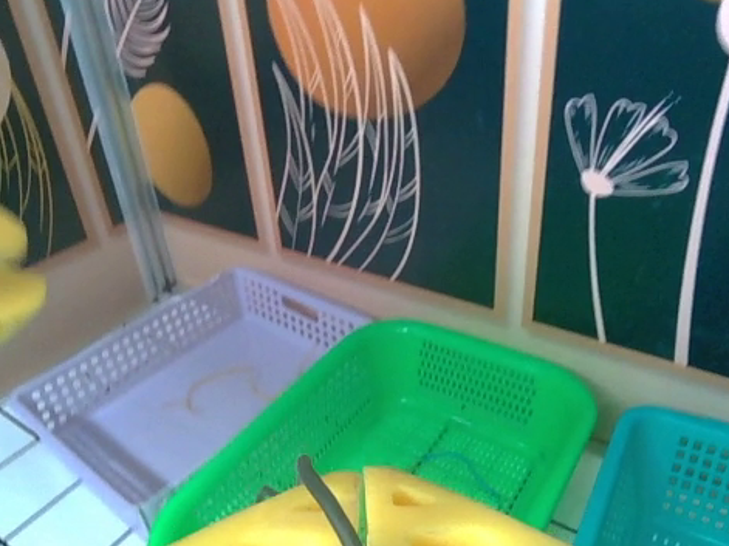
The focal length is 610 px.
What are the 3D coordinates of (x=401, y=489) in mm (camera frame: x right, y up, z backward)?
(5, -29, -83)

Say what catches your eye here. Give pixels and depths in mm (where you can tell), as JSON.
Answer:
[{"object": "lavender rectangular basket", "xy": [104, 368], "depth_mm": 727}, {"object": "thin dark wire", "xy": [336, 517]}]

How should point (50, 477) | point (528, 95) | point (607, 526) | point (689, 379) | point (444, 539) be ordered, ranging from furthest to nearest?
point (50, 477) > point (689, 379) > point (528, 95) > point (607, 526) > point (444, 539)

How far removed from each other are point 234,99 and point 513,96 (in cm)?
35.9

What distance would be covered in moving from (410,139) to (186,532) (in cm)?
42.2

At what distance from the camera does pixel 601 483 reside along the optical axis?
0.473m

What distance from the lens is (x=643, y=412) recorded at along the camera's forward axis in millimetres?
533

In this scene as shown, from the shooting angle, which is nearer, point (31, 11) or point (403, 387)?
point (403, 387)

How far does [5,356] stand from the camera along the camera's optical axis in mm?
823

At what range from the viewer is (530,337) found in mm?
659

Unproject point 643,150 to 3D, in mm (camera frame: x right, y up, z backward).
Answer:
(229, 100, -507)

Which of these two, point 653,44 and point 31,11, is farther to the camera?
point 31,11

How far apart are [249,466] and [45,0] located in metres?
0.648

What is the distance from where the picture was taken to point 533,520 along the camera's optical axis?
0.456 m

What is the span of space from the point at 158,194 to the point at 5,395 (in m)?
0.356

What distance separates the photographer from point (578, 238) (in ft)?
1.887

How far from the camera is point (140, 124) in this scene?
88.3 centimetres

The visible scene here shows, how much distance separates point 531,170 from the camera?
1.871 feet
